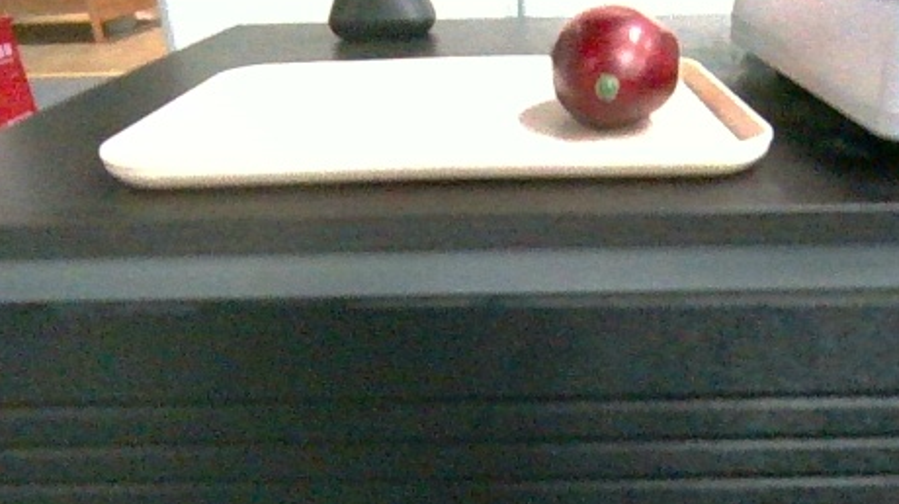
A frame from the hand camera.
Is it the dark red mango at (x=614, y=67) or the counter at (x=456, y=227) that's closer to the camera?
The counter.
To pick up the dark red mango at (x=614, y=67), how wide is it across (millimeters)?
60 mm.
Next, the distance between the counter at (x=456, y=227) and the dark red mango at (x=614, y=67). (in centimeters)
12.0 cm.
